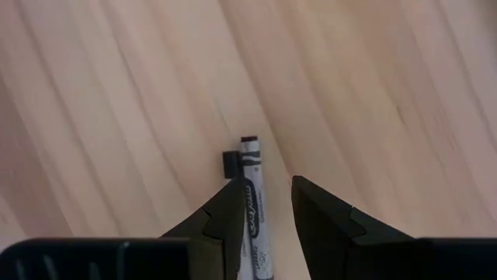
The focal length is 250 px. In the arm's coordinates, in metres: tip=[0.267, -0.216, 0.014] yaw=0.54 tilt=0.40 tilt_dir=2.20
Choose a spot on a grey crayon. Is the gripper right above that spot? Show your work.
Grey crayon: pixel (252, 194)
Going straight down, the gripper lands at: (267, 180)
Error right in the picture ≈ -0.009 m
Error up in the picture ≈ -0.007 m
Picture right, in the arm's axes = (cos(yaw), sin(yaw)) = (cos(0.54), sin(0.54)) = (0.858, 0.514)
Picture up, in the arm's axes = (-sin(yaw), cos(yaw)) = (-0.514, 0.858)
Move = error right * picture right + error up * picture up = -0.009 * (0.858, 0.514) + (-0.007) * (-0.514, 0.858) = (-0.004, -0.011) m
Target = tip + move = (0.267, -0.216) + (-0.004, -0.011) = (0.263, -0.227) m
Distance to move = sqrt((-0.004)^2 + (-0.011)^2) = 0.012 m
Lined up (within 0.02 m)? 0.012 < 0.02, so yes
